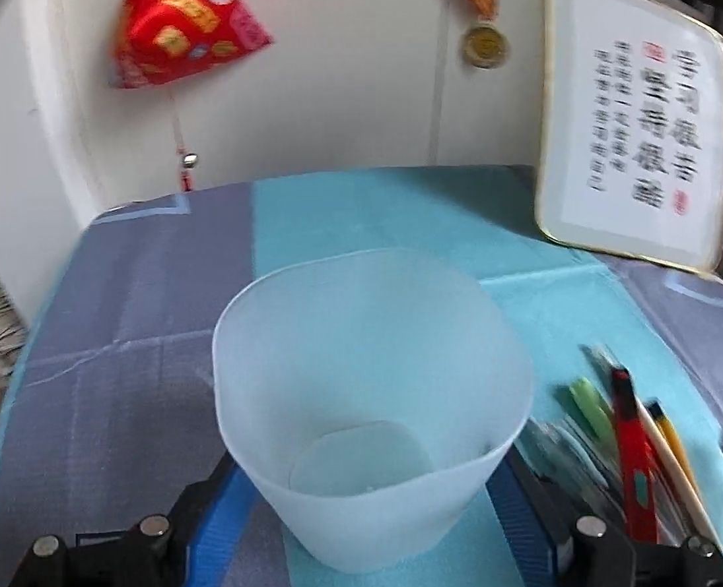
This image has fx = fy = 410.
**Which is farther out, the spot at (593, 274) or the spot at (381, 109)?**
The spot at (381, 109).

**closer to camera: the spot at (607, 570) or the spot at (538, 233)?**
The spot at (607, 570).

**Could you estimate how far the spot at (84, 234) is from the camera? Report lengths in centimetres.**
Approx. 31.4 centimetres.

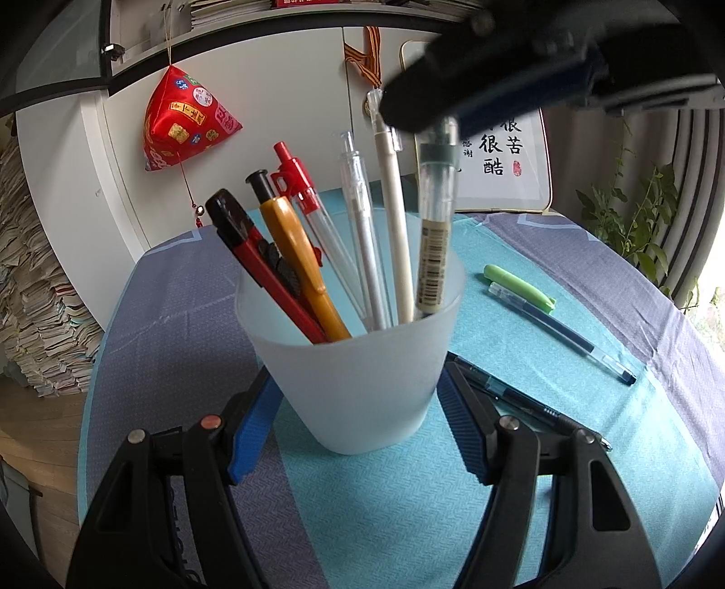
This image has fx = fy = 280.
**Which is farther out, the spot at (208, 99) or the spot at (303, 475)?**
The spot at (208, 99).

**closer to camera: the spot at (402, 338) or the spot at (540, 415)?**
The spot at (402, 338).

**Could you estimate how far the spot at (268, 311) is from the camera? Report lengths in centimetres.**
Approx. 9.7 centimetres.

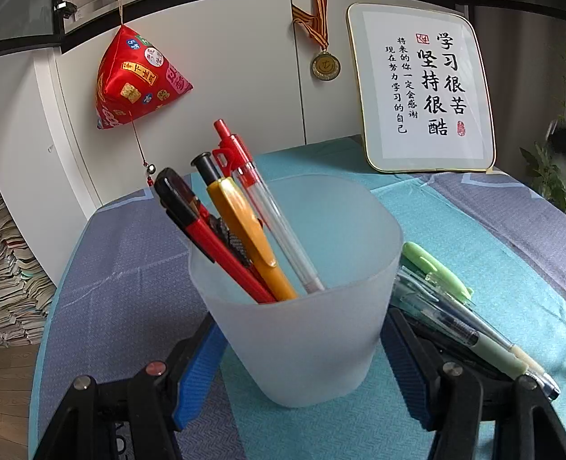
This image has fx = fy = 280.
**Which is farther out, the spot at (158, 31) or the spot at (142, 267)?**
The spot at (158, 31).

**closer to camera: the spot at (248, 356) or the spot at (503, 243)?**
The spot at (248, 356).

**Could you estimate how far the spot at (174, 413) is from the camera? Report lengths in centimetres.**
Approx. 6.1 centimetres.

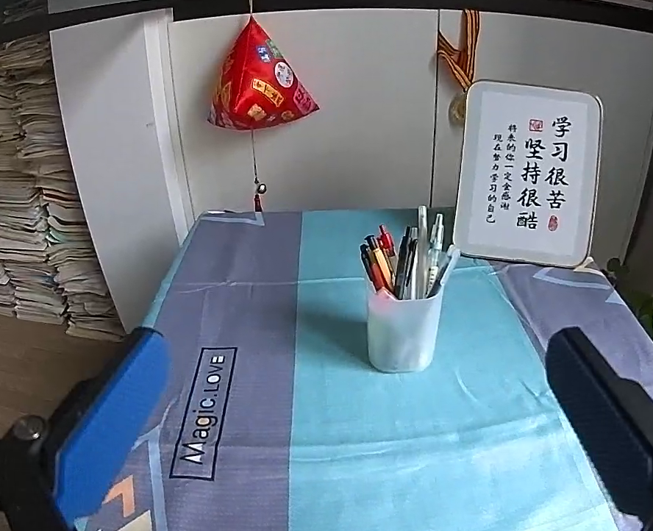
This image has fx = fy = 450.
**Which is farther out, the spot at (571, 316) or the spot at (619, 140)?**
The spot at (619, 140).

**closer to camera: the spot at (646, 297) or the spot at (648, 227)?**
The spot at (646, 297).

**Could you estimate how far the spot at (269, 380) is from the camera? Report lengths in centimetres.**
Approx. 43.4 centimetres.

